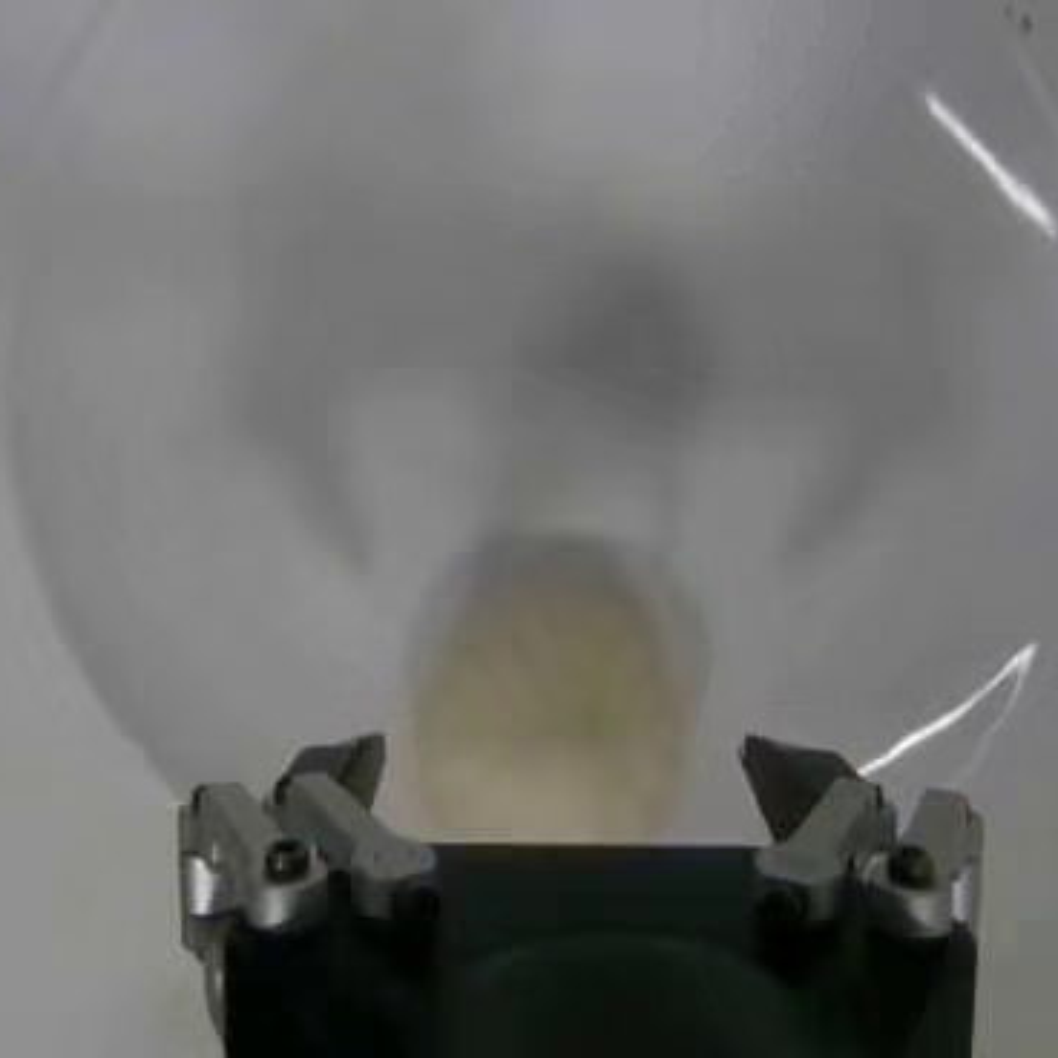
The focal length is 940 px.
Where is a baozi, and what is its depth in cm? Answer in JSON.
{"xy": [556, 685], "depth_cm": 28.5}
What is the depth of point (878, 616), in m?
0.296
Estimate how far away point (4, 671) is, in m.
0.277
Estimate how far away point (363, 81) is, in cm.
26.8
